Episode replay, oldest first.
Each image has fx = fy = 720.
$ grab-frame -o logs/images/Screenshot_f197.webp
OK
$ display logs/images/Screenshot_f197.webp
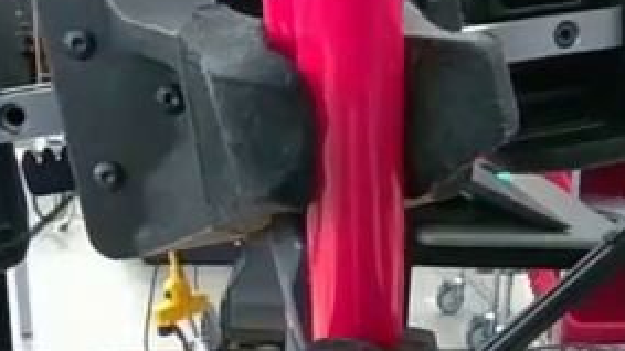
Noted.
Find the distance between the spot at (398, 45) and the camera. about 8.9 centimetres
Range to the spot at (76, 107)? about 13.1 centimetres
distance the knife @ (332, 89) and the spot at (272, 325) about 53.5 centimetres
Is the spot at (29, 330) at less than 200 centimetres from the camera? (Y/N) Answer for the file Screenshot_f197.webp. N
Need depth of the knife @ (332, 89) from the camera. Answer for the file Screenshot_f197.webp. about 8.9 centimetres
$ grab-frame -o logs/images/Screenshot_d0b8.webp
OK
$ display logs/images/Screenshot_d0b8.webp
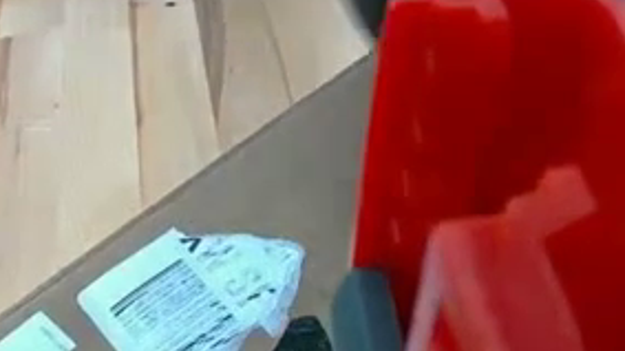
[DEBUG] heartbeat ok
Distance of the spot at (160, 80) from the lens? about 46.4 centimetres
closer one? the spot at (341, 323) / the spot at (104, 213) the spot at (341, 323)
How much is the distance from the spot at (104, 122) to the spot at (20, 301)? about 13.3 centimetres
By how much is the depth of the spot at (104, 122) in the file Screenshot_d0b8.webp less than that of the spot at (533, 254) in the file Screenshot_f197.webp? 69.0 centimetres
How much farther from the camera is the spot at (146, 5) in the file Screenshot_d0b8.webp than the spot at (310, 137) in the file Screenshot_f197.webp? 43.1 centimetres
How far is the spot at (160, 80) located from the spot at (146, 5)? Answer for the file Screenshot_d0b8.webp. about 8.5 centimetres
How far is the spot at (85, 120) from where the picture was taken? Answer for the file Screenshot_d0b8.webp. about 44.2 centimetres
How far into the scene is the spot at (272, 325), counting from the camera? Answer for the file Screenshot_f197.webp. about 60.4 centimetres
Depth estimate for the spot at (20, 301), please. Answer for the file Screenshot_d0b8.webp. about 34.6 centimetres
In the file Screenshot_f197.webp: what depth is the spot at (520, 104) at about 17.6 centimetres
